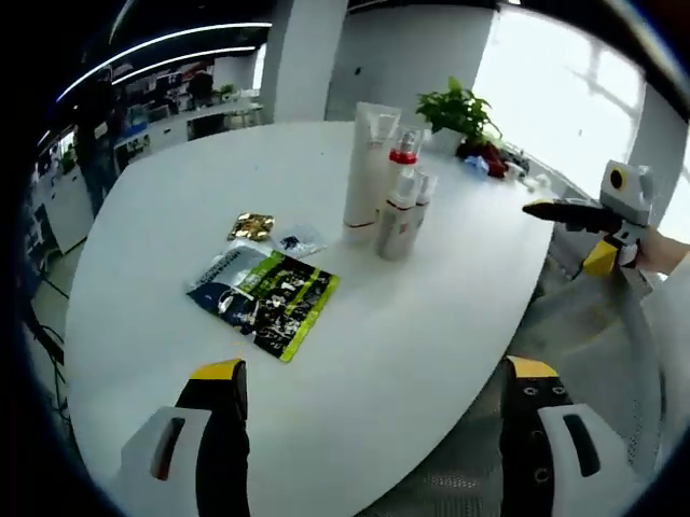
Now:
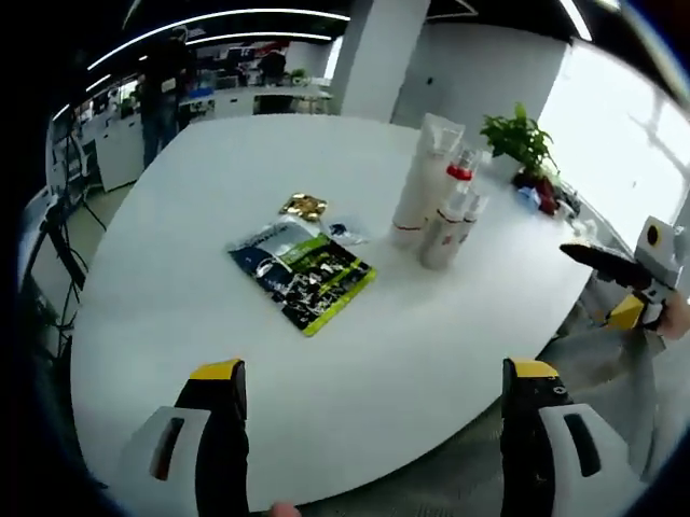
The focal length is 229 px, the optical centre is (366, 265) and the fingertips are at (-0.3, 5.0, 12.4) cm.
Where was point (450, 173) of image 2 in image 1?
[393, 160]
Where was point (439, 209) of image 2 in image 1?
[389, 199]
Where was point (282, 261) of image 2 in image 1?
[241, 291]
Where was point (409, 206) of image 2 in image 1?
[357, 202]
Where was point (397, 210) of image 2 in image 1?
[346, 209]
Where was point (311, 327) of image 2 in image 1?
[286, 352]
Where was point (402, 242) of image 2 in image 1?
[358, 241]
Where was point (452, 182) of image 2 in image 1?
[397, 168]
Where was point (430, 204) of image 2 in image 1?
[379, 195]
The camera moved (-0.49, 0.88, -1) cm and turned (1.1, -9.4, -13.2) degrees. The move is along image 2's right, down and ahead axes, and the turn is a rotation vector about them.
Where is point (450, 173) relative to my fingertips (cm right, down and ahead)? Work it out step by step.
Same point in image 1: (393, 160)
Lens distortion: too large to triangulate
Depth by eye ≈ 26.3 cm
Right of the camera ≈ 10.7 cm
Down from the camera ≈ -11.7 cm
Offset = (right, down, depth) − fingertips = (10.7, -11.7, 26.3) − (-0.3, 5.0, 12.4) = (11.0, -16.7, 13.9) cm
Would closing now pinch that exact spot? no
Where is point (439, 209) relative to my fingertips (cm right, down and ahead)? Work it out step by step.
Same point in image 1: (389, 199)
Lens distortion: small
Without the rotation = (389, 199) rotated by (-1.1, 9.4, 13.2) degrees = (442, 213)
Shift in y = 213 − 209 = 4 px, too small to triangulate
Depth by eye ≈ 25.7 cm
Right of the camera ≈ 8.7 cm
Down from the camera ≈ -6.6 cm
Offset = (right, down, depth) − fingertips = (8.7, -6.6, 25.7) − (-0.3, 5.0, 12.4) = (9.0, -11.6, 13.3) cm
Would closing now pinch that exact spot? no
